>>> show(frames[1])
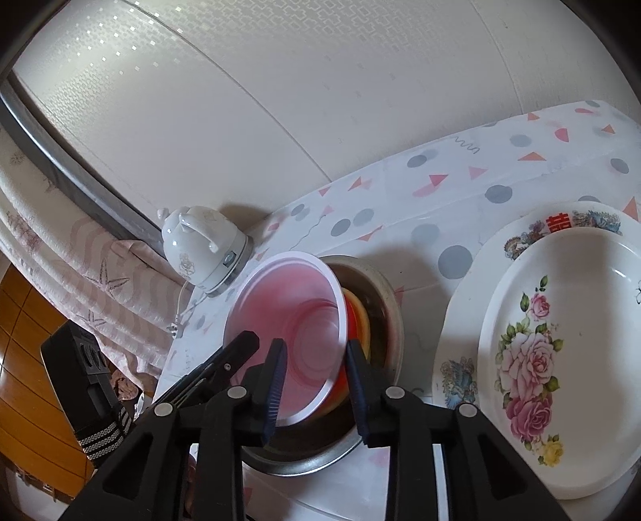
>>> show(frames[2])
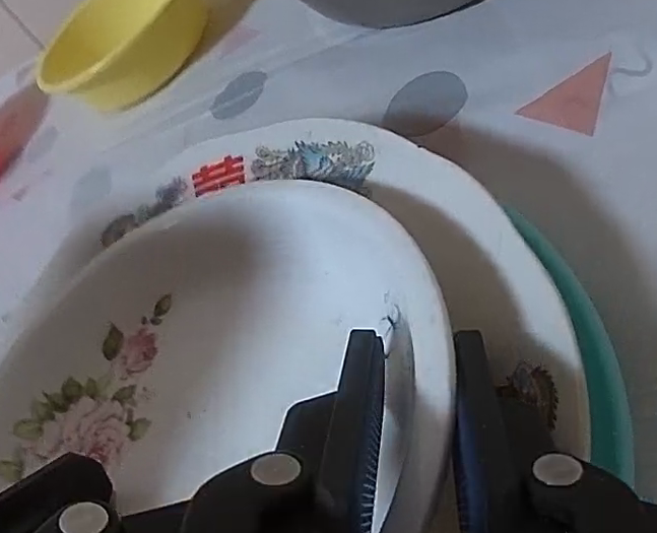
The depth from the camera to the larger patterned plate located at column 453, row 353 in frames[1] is one hundred fourteen millimetres.
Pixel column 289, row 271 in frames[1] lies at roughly one hundred eighty-four millimetres from the camera.
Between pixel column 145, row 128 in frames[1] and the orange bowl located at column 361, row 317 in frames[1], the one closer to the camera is the orange bowl located at column 361, row 317 in frames[1].
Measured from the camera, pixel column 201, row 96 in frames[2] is two hundred ninety-eight millimetres away.
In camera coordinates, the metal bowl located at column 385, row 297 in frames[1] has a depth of one hundred fifty millimetres.
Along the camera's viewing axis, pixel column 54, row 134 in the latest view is three hundred sixty-seven millimetres out.
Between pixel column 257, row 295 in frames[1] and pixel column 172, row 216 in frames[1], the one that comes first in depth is pixel column 257, row 295 in frames[1].
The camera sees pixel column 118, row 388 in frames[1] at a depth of one thousand five hundred sixty-nine millimetres.
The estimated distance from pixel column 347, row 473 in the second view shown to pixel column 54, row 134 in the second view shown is three hundred fifty-one millimetres.
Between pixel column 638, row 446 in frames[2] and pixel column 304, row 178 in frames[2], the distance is one hundred sixteen millimetres.
